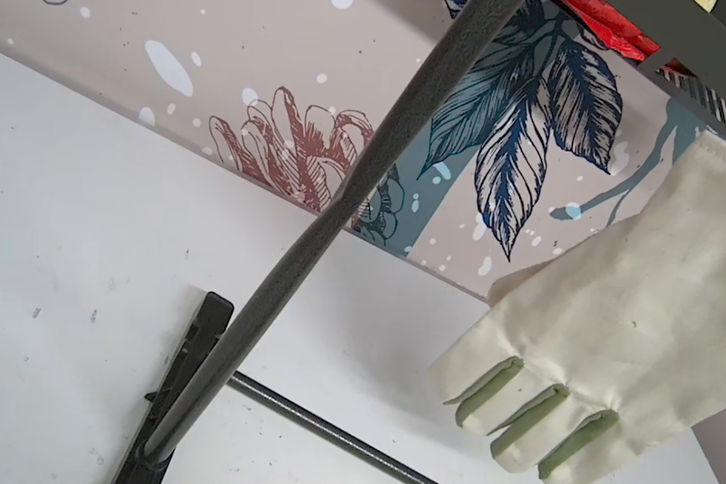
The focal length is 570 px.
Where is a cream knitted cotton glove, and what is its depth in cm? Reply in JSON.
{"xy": [694, 306], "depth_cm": 31.8}
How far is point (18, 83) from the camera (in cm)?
54.4
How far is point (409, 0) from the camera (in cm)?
58.8
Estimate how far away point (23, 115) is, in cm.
52.1
